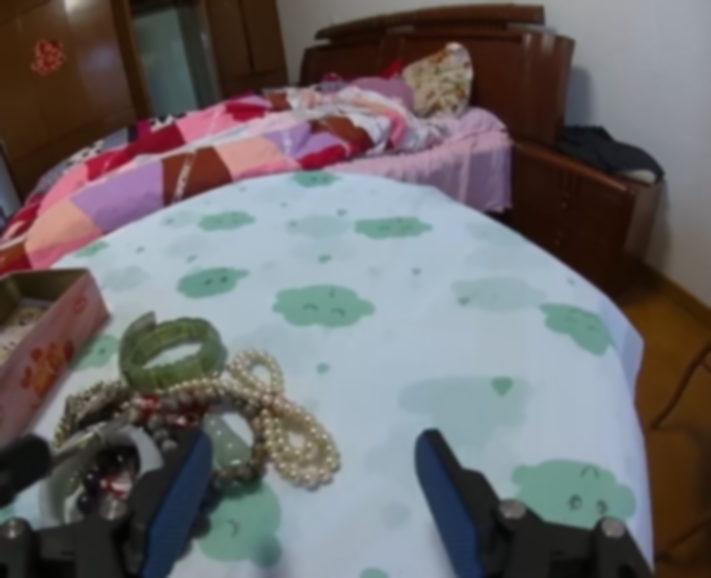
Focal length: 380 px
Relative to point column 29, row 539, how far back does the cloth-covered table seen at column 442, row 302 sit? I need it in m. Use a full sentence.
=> The depth of the cloth-covered table seen at column 442, row 302 minus the depth of point column 29, row 539 comes out to 0.205 metres.
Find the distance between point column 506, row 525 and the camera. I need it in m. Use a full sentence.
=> Seen from the camera, point column 506, row 525 lies at a depth of 0.066 metres.
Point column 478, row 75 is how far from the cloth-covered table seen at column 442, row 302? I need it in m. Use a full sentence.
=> Measured point to point, the cloth-covered table seen at column 442, row 302 and point column 478, row 75 are 1.535 metres apart.
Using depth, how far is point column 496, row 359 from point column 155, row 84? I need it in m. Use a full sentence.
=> In the real scene, point column 496, row 359 and point column 155, row 84 are separated by 4.124 metres, point to point.
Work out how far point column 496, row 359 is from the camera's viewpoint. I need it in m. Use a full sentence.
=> The z-distance from the camera to point column 496, row 359 is 0.196 metres.
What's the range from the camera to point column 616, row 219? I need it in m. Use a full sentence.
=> In camera coordinates, point column 616, row 219 has a depth of 0.988 metres.
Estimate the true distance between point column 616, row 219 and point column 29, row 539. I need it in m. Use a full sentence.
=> The 3D distance between point column 616, row 219 and point column 29, row 539 comes to 1.358 metres.
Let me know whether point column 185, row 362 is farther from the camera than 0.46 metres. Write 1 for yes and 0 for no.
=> 0
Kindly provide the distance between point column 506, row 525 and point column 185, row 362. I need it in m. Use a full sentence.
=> The segment joining point column 506, row 525 and point column 185, row 362 has a length of 0.187 metres.
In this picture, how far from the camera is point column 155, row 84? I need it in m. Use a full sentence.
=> In this image, the depth of point column 155, row 84 is roughly 3.018 metres.
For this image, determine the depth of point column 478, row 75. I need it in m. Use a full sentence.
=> Measured from the camera, point column 478, row 75 is 1.359 metres away.
